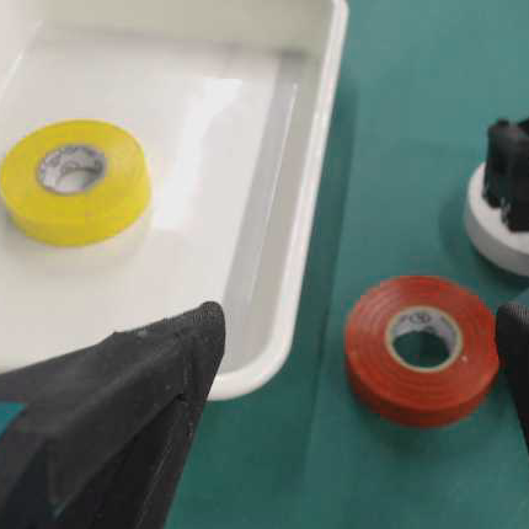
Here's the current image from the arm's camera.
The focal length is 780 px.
> is the yellow tape roll at (74, 178) thinner than 3.2 centimeters across
No.
> Give me the range from the camera to the yellow tape roll at (74, 178). In cm, please.
42.5 centimeters.
> Find the distance between the orange tape roll at (411, 394) and the camera. In cm, please.
34.8 centimeters.
